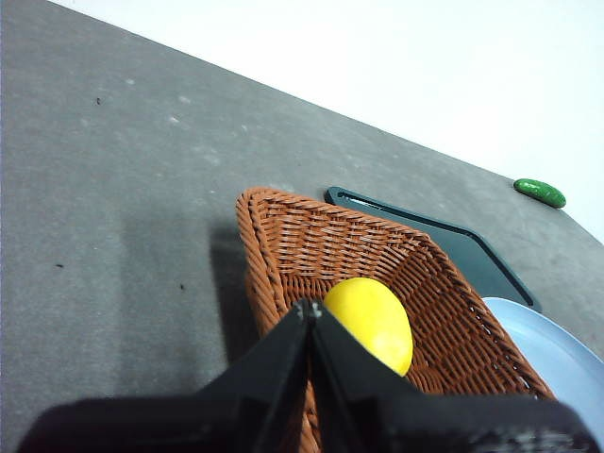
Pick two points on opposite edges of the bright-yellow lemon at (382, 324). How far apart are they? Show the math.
Physical size ≈ 6.3 cm
Opposite edges: (341, 282), (413, 356)
Size in the image = sqrt((413 - 341)^2 + (356 - 282)^2) = 103 px
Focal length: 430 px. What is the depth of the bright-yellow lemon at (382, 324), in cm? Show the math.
Distance = focal length * physical size / size in the image = 430 * 6.3 / 103 = 26.3 cm
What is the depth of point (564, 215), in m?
1.06
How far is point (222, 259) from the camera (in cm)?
33.2
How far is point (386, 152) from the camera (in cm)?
78.3
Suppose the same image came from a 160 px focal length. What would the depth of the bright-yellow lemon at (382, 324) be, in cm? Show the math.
Distance = focal length * physical size / size in the image = 160 * 6.3 / 103 = 9.8 cm
